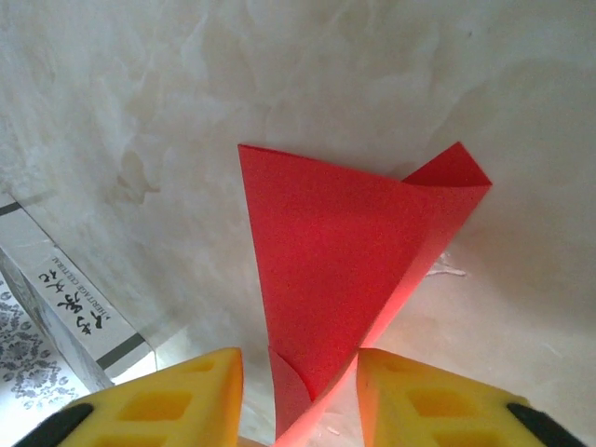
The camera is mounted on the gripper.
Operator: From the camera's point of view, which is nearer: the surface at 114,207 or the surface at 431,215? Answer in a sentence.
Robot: Of the surface at 431,215 and the surface at 114,207, the one nearer the lens is the surface at 431,215.
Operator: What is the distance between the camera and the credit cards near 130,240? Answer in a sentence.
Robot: I can't see the credit cards here.
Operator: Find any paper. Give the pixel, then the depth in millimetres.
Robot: 335,252, 118 millimeters
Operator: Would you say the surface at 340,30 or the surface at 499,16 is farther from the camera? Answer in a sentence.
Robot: Of the surface at 340,30 and the surface at 499,16, the one farther from the camera is the surface at 340,30.
